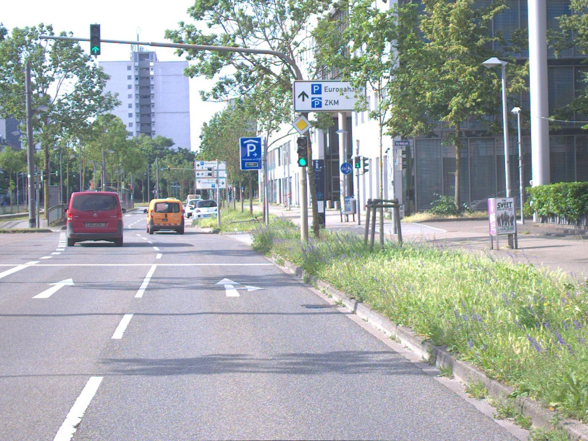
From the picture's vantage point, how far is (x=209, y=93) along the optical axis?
37.2m

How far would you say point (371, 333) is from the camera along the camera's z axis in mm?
14815

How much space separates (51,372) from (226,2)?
25.2 metres

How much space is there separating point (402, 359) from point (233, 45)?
80.9ft

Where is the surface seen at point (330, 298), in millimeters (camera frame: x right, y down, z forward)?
(576, 1230, 19898)

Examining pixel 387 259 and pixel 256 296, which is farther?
pixel 387 259

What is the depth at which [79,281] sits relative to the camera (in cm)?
2409

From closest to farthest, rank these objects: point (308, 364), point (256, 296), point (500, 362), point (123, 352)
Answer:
point (500, 362) → point (308, 364) → point (123, 352) → point (256, 296)

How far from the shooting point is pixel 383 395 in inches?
395

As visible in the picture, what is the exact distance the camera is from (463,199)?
5936cm

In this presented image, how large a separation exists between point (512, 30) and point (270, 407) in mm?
55278

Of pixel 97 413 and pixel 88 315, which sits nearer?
pixel 97 413

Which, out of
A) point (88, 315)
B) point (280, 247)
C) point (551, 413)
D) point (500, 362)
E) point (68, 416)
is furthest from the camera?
point (280, 247)

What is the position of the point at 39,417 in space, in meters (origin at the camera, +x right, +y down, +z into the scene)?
(-1.80, 1.39, 8.94)

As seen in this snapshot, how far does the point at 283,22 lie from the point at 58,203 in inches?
1544

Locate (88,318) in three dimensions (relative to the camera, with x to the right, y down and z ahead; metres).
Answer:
(-2.73, 1.29, 16.71)

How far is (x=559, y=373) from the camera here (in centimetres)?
827

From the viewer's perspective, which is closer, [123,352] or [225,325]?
[123,352]

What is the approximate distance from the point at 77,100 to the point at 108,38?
4550 centimetres

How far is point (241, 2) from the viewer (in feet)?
121

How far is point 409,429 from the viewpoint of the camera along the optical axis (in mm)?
8490

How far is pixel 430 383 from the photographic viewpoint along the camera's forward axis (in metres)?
10.7

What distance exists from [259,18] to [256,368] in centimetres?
2760
